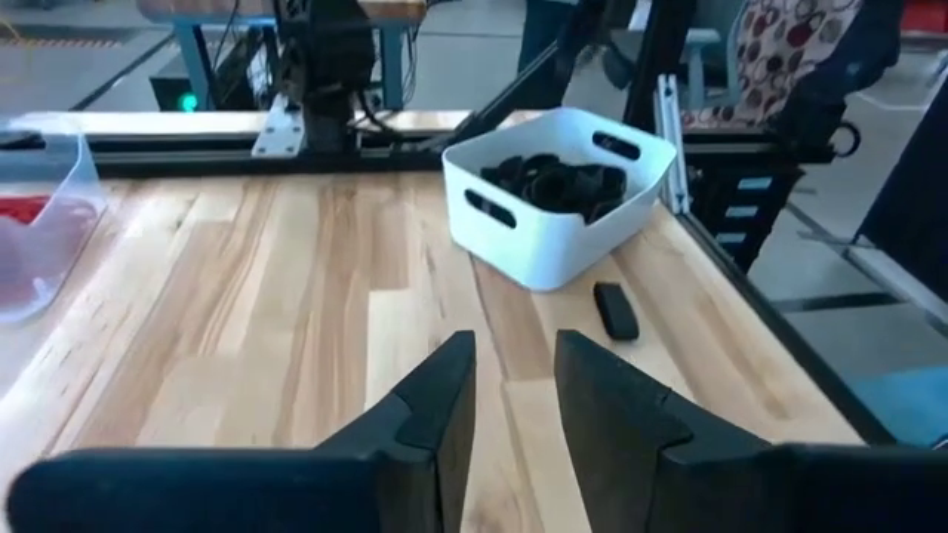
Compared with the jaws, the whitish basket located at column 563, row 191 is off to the right.
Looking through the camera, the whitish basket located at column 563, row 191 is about 42.9 centimetres away.
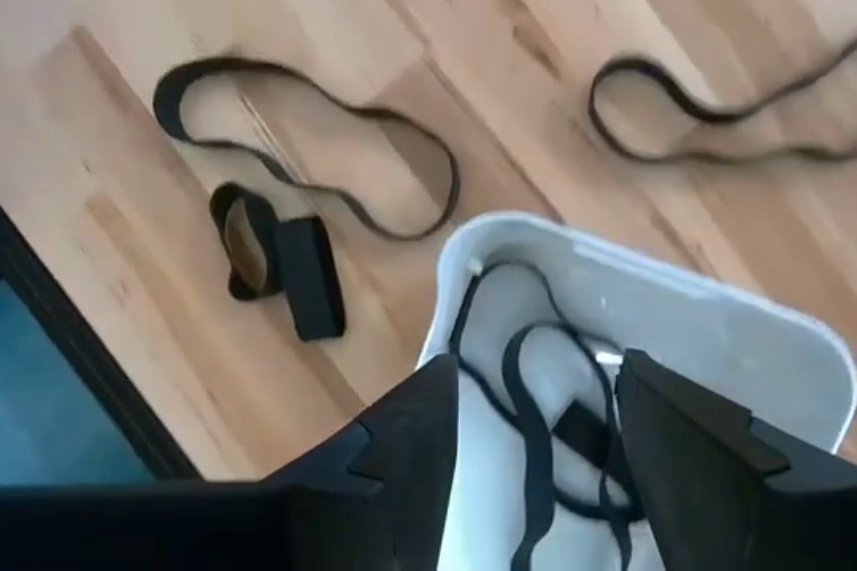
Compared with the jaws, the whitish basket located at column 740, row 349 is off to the right.
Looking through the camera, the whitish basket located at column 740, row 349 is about 23.8 centimetres away.
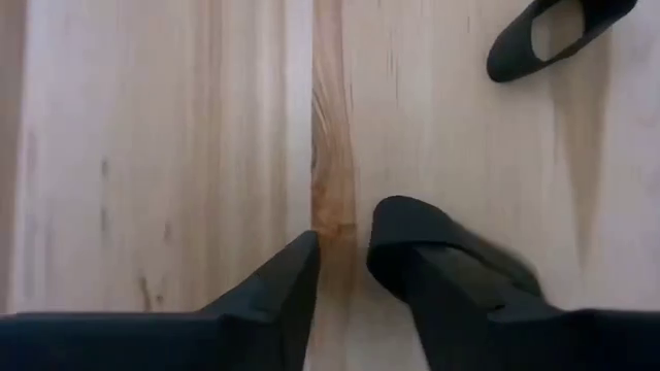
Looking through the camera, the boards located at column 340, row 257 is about 11.2 centimetres away.
